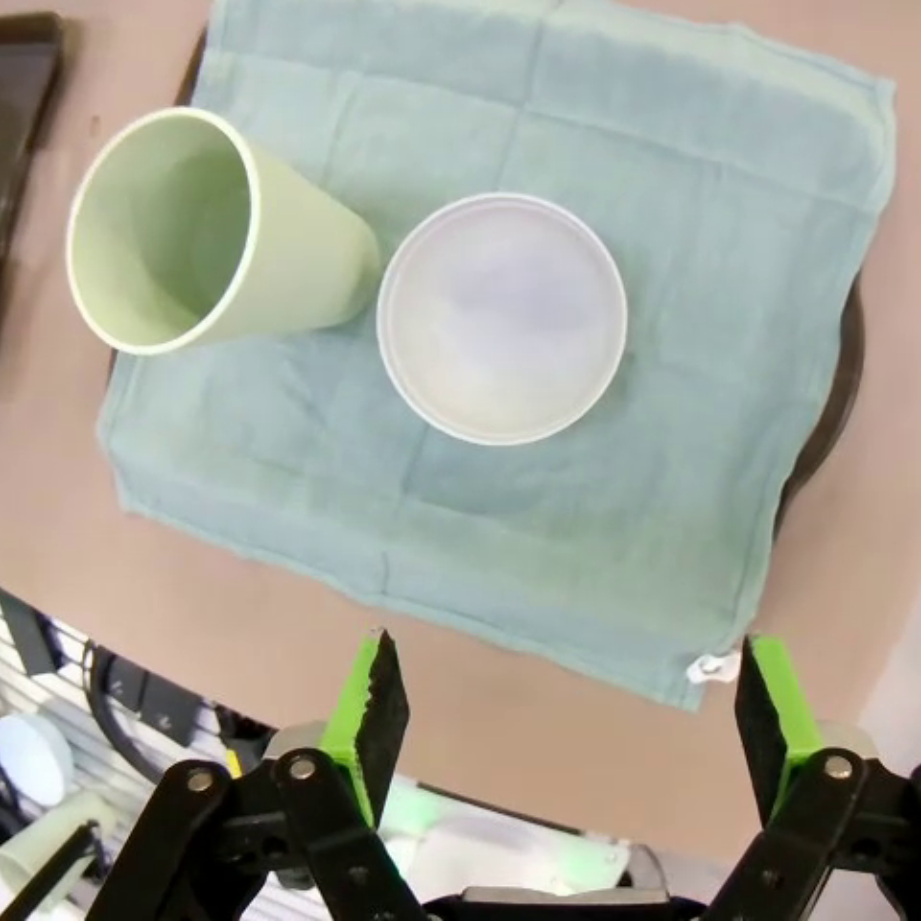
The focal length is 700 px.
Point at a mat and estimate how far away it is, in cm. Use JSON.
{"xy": [707, 156], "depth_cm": 32.6}
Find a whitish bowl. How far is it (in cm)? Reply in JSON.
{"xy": [499, 317], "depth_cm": 34.9}
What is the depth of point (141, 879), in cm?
7.0
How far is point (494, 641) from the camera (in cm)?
39.6
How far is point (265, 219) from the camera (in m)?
0.20
